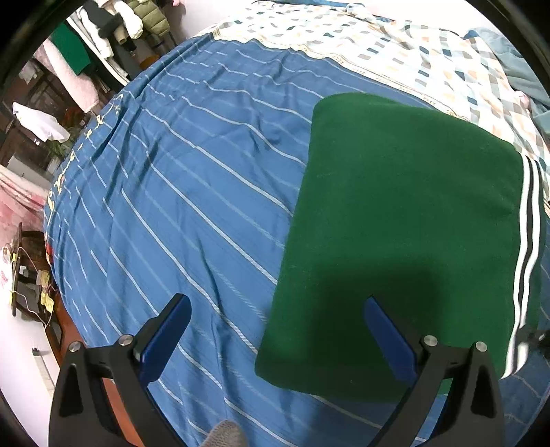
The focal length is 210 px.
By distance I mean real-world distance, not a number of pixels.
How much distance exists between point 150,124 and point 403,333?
463mm

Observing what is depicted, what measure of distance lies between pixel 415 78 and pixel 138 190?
0.547 meters

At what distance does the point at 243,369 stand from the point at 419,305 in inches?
6.27

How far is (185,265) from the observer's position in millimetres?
211

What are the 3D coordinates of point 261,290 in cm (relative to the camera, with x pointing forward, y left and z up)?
(19.1, 1.4, -5.2)

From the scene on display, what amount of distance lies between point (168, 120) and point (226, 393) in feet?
1.362

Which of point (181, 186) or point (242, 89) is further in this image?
point (242, 89)

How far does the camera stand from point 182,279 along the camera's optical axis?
0.207m

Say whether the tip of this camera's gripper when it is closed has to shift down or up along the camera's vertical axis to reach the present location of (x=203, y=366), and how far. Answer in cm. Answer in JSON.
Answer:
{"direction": "down", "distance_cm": 9.8}

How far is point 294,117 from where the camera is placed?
25.6 cm

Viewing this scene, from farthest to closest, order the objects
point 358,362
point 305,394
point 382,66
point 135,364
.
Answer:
point 382,66 → point 305,394 → point 358,362 → point 135,364

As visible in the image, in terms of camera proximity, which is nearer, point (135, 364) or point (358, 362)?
point (135, 364)

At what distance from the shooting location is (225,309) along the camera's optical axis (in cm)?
19.1

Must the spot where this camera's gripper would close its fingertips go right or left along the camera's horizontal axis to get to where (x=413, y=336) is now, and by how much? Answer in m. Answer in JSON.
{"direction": "right", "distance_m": 0.056}

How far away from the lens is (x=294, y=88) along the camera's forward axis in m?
0.281

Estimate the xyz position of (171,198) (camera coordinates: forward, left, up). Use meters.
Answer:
(0.243, 0.133, 0.045)

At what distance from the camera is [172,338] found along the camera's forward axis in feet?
0.260

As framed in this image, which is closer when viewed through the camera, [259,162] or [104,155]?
[259,162]

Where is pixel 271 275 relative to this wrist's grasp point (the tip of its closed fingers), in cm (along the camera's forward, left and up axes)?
(6.4, 0.4, -0.4)

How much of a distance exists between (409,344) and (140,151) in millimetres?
411

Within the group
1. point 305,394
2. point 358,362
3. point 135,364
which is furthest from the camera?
point 305,394

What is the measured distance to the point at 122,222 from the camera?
243 millimetres

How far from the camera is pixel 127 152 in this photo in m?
0.303

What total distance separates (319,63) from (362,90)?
130mm

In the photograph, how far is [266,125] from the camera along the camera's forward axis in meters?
0.258

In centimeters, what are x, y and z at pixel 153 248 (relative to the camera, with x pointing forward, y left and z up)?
(22.4, 14.7, -1.7)

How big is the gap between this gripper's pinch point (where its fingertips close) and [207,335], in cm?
10.8
